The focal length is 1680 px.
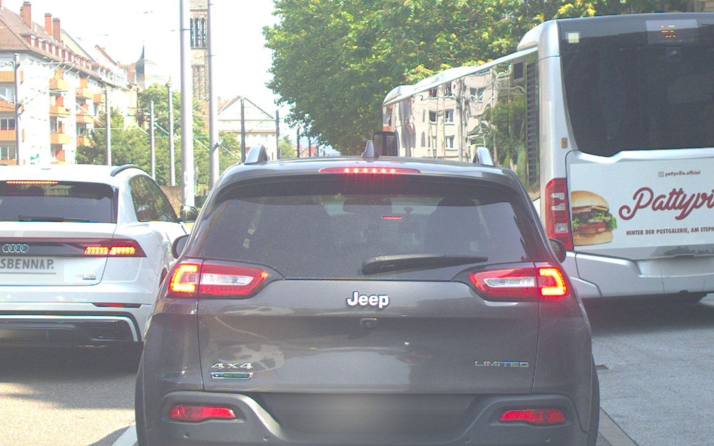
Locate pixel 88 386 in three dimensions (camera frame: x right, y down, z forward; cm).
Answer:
(-199, 121, 1247)

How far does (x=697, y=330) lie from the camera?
638 inches

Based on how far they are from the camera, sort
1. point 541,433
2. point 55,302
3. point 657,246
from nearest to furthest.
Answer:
point 541,433
point 55,302
point 657,246

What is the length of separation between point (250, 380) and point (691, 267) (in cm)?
1006

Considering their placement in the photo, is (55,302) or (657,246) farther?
(657,246)

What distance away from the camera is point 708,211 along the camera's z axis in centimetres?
1557

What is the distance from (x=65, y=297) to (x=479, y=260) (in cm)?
680

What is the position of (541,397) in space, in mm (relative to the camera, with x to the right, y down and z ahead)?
(671, 632, 6110)

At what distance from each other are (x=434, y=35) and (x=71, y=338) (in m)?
58.8

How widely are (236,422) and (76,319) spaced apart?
257 inches

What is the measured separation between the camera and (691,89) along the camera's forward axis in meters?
15.5

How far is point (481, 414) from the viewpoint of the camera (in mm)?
6154

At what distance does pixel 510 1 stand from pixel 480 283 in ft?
185

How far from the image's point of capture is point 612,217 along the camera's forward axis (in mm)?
15454

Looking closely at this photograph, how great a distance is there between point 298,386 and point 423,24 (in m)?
57.8

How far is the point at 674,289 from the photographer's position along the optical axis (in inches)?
612

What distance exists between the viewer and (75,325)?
1225cm

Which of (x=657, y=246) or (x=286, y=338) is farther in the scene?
(x=657, y=246)

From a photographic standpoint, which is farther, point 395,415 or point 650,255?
point 650,255

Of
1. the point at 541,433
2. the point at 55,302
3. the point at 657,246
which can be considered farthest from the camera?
the point at 657,246

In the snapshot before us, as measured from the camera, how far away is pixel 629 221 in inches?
610

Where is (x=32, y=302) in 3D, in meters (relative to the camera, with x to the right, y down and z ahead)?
(-2.40, 0.58, 12.41)

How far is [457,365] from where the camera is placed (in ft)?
20.1
